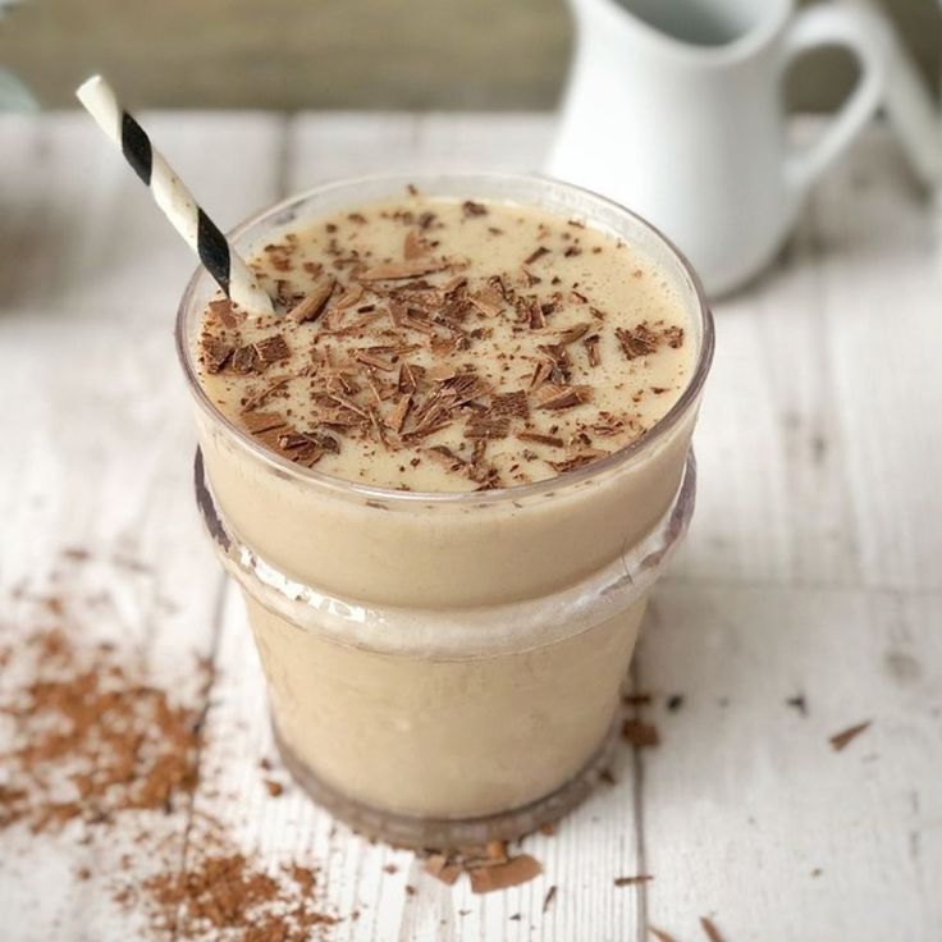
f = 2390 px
which bigger the scattered chocolate shaving on table @ (504, 874) vs the glass rim @ (466, 494) - the glass rim
width (the clear glass tumbler @ (448, 584)) - 7.0 centimeters
object width the chocolate shaving @ (402, 269) - 0.3 centimeters
the chocolate shaving @ (402, 269) overall length - 1.5 centimeters
the clear glass tumbler @ (448, 584) longest dimension - 11.2 centimeters
the chocolate shaving @ (402, 269) z-depth - 40.9 centimeters
